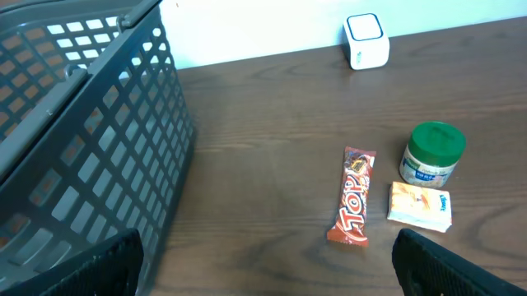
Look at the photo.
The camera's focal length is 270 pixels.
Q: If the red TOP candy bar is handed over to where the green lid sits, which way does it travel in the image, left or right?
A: right
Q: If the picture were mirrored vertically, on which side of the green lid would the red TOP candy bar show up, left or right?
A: left
